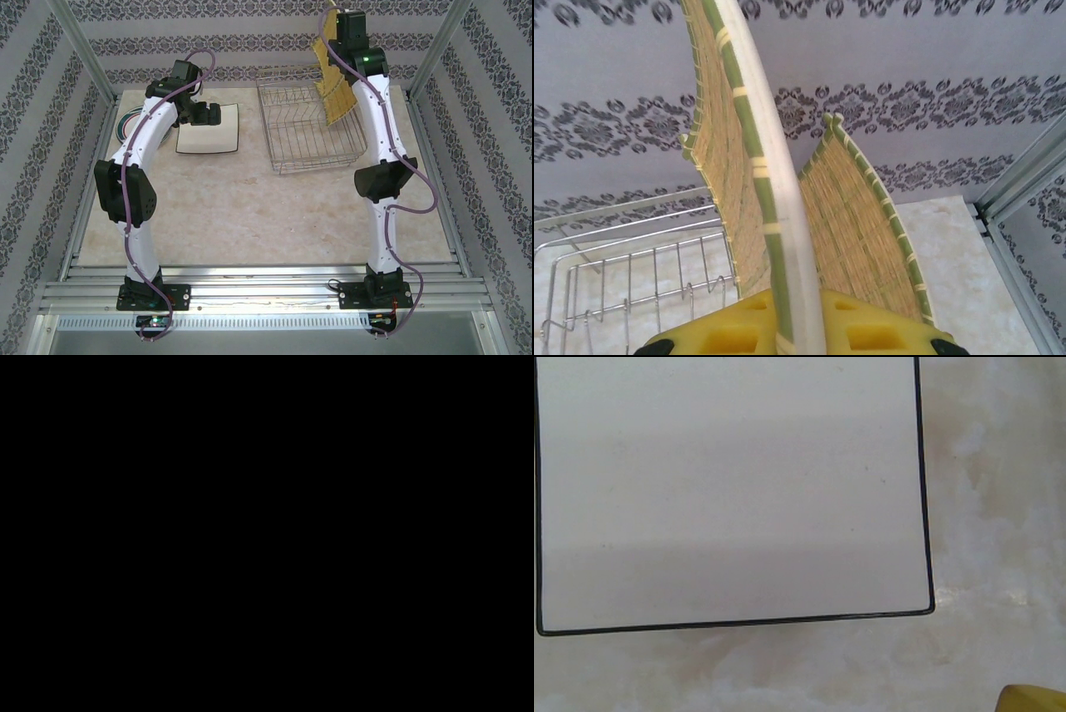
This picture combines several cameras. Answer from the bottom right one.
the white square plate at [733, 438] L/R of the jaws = Left
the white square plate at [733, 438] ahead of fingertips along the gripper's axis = 0.202 m
